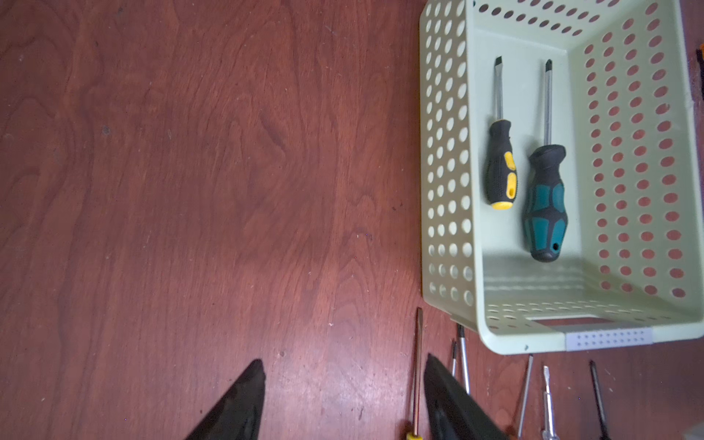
Looking down the gripper's axis, the fingertips are behind the bin at pixel [446, 172] by 12 centimeters.
From the hand's current position, the bin at pixel [446, 172] is to the right.
Distance from the fingertips to the yellow-black screwdriver at pixel [501, 164]: 23 centimeters.
